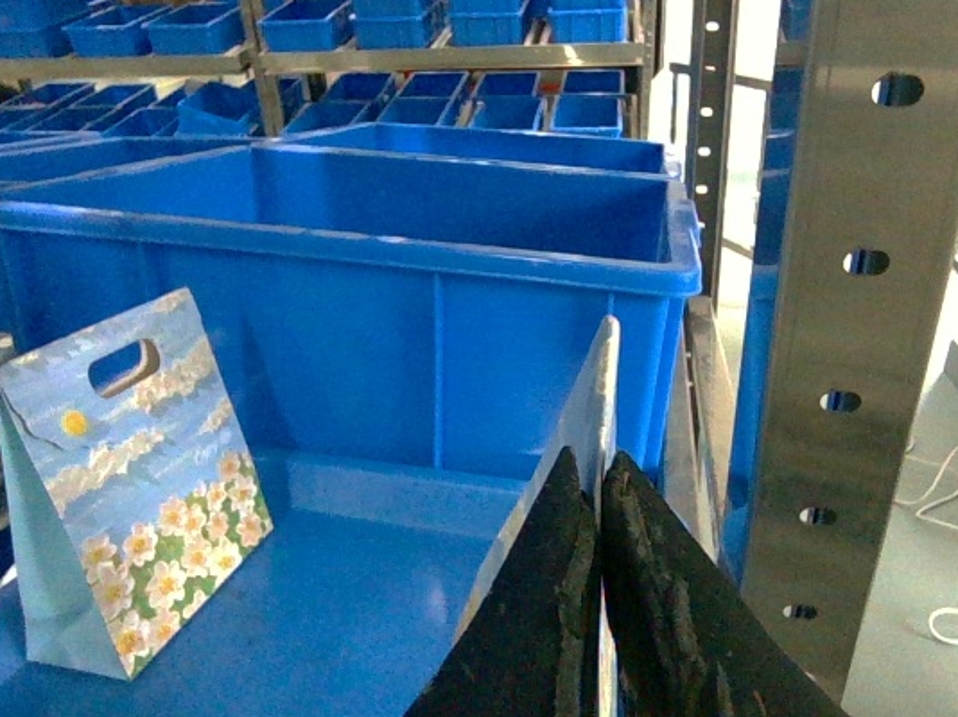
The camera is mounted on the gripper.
The flower gift bag at pixel (137, 508) lies at roughly 34cm from the camera.
From the image, the width of the flower gift bag at pixel (137, 508) is estimated at 12cm.
